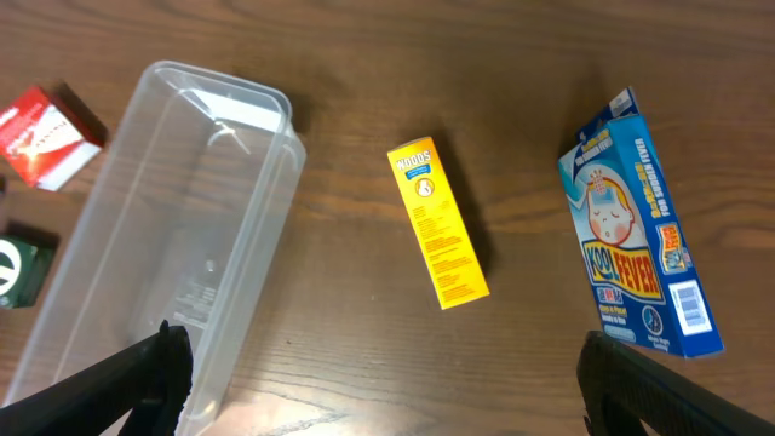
<question>Tell me whether the small dark green cardboard box at (26,259) is left or right of the end effector.</question>
<answer>left</answer>
<question>Where is the yellow box at (420,177) left-right relative to the gripper fingers, and how far (centimeters)? Digits only. Positive means right.</question>
<answer>2.9</answer>
<question>Compared with the jaws, is the container at (167,259) on the left or the right?</question>
<answer>left</answer>
<question>Quick one: is the blue box at (647,286) leftward of the tool tip? True or false?</question>
<answer>false</answer>
<question>How far forward along the gripper's pointing direction does the blue box at (647,286) sit relative to the gripper's fingertips (centimeters)? Digits only.</question>
<answer>16.9</answer>
